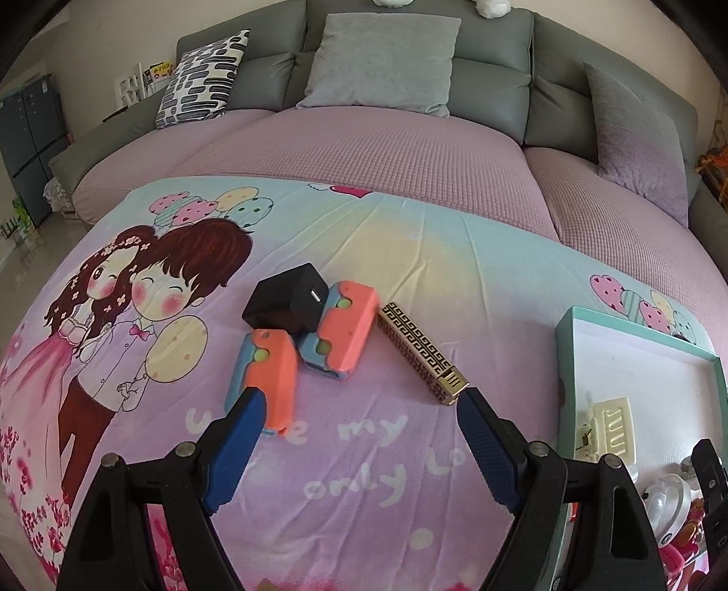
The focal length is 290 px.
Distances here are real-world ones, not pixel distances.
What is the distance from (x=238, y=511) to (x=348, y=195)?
328 mm

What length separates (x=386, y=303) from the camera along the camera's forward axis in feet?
0.739

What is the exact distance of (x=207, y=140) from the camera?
23.48 inches

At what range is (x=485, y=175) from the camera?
0.398 m

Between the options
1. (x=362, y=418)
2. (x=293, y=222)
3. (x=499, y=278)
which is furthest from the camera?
(x=293, y=222)

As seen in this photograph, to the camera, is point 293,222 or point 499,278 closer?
point 499,278

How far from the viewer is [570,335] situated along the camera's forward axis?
0.171 m

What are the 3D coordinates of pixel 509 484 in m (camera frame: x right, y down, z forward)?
(0.042, 0.053, 0.061)

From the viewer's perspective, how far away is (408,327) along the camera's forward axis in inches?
7.51

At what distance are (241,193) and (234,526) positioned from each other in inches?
14.15

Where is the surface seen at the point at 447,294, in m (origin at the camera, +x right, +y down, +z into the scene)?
(0.069, -0.001, 0.230)

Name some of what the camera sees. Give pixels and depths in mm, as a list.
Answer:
- cartoon-print bedsheet (361,255): 258 mm
- orange-and-blue toy block (268,379): 166 mm
- gold-patterned lighter (422,352): 178 mm
- black charger plug (286,300): 175 mm

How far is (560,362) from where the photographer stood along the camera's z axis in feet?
0.594

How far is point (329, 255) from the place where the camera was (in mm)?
258

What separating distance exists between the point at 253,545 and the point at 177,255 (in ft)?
0.911

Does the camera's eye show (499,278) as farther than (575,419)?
Yes

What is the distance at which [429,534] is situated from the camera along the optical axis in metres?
0.119

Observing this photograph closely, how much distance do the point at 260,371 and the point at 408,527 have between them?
0.435 feet
